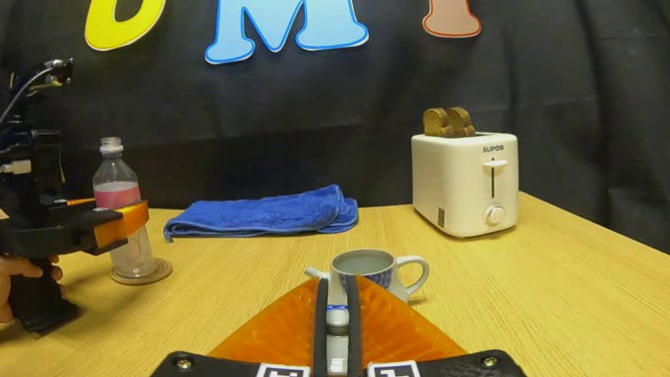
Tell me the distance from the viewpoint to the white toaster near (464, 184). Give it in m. 0.42 m.
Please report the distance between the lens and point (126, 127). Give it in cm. 63 cm.
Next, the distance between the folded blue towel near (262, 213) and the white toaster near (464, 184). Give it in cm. 35 cm.
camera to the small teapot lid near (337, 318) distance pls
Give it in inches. 4 in.
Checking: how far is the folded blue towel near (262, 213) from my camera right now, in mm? 571 mm.
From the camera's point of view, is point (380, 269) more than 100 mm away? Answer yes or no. Yes.
